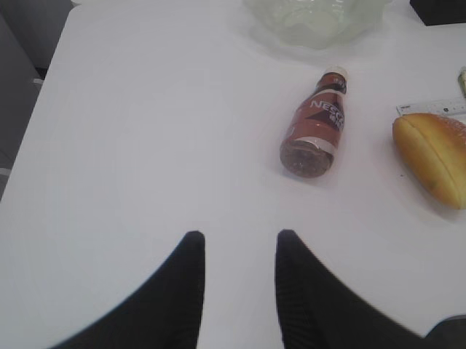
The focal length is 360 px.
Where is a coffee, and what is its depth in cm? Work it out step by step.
Location: (315, 123)
Opposite edges: (295, 114), (340, 134)
Apparent size = √((340 - 295)² + (134 - 114)²) = 49 px
True size ≈ 5.4 cm
Distance = focal length · true size / apparent size = 360 · 5.4 / 49 = 39.7 cm
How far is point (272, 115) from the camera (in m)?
0.474
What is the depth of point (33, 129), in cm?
47.3
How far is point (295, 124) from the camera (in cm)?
39.2
